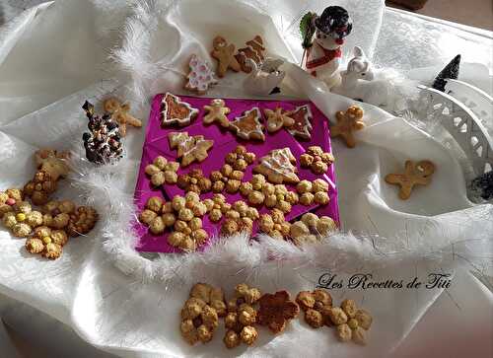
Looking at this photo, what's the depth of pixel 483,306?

Approx. 38.8 in.

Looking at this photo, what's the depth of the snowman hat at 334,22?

Approx. 43.7 in.

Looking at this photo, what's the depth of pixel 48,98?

Approx. 48.6 in.

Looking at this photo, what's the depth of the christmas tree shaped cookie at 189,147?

Approx. 45.2 in.

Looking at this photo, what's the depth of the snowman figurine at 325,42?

Approx. 45.2 in.

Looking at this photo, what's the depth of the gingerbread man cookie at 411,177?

Approx. 45.2 in.

